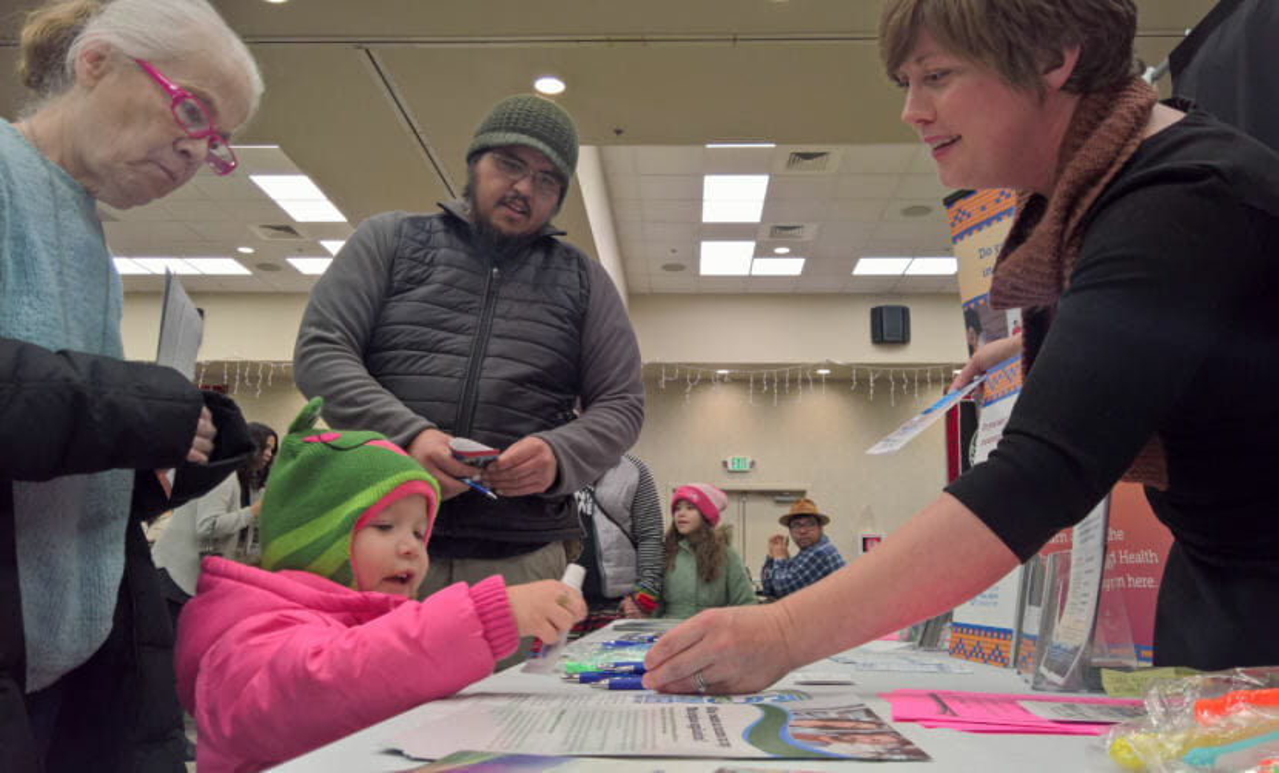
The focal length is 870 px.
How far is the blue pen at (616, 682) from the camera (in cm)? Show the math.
Edge pixels: (595, 684), (643, 681)
Real span across the line of sight ≈ 5.3 cm
Span in pixels = √((643 − 595)² + (684 − 681)²) = 48 px
Distance = focal length × real span / span in pixels = 870 × 5.3 / 48 = 96.1 cm
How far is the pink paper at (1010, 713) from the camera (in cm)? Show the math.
Edge pixels: (886, 701), (1141, 713)
Real span across the line of sight ≈ 23.7 cm
Span in pixels = √((1141 − 886)² + (713 − 701)²) = 255 px
Distance = focal length × real span / span in pixels = 870 × 23.7 / 255 = 80.9 cm
